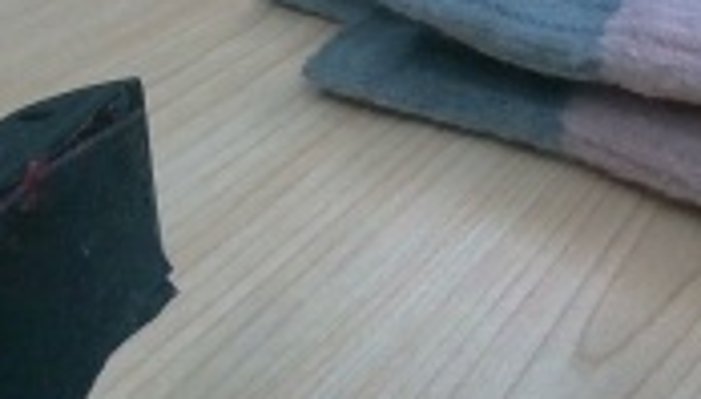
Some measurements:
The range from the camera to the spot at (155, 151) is 21 cm.
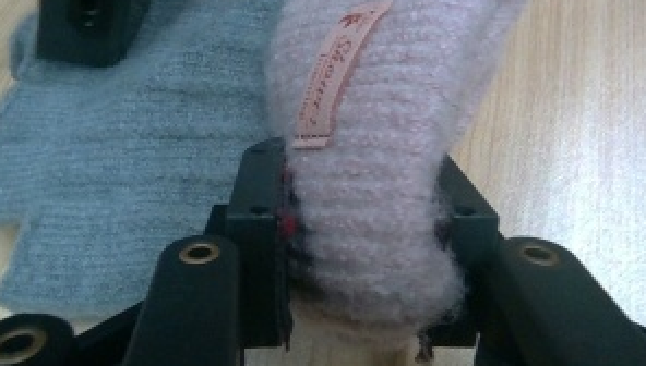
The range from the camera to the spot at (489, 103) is 14 cm.
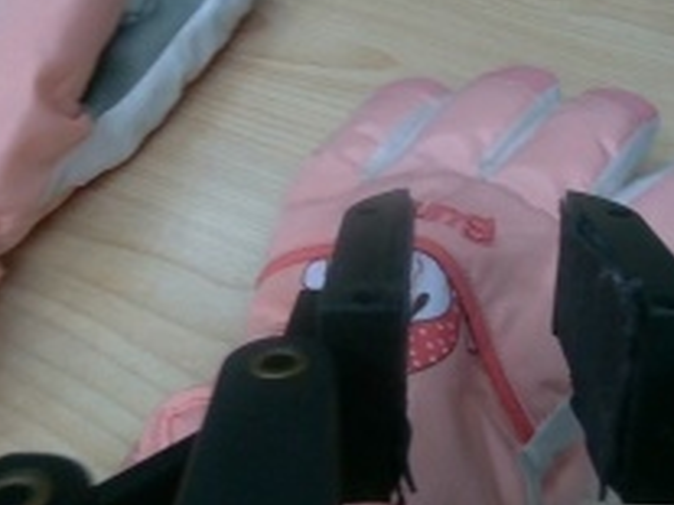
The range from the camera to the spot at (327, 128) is 23 cm.
